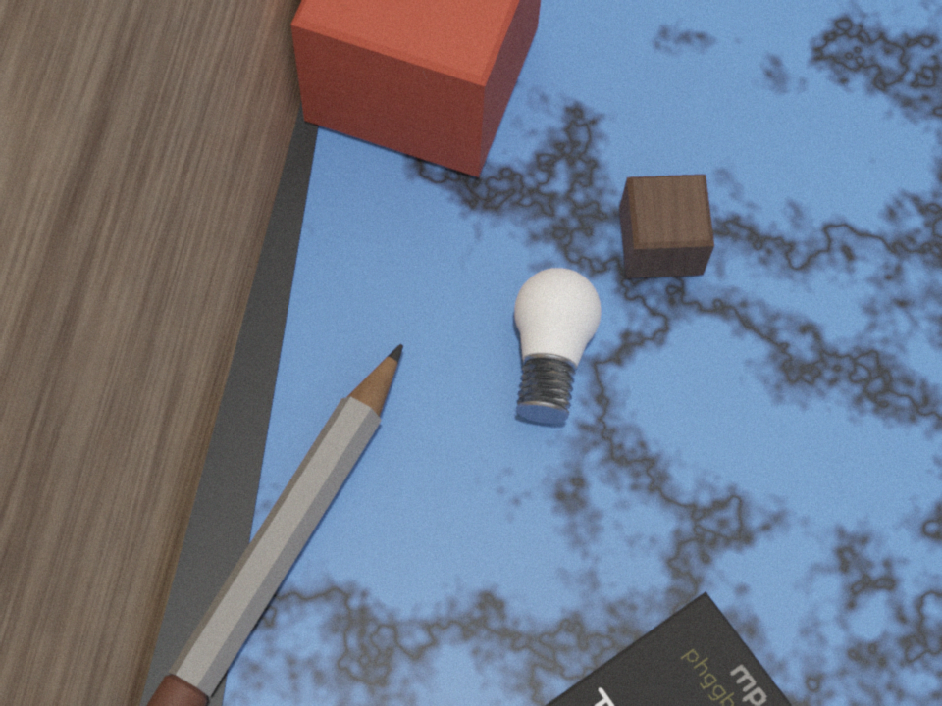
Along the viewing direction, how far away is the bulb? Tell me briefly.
Roughly 34.9 centimeters.
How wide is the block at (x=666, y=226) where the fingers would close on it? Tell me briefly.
Roughly 2.1 centimeters.
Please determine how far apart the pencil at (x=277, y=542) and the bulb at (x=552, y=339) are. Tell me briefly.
About 7.3 centimeters.
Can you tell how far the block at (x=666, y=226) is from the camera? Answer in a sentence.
It's 35.8 centimeters away.
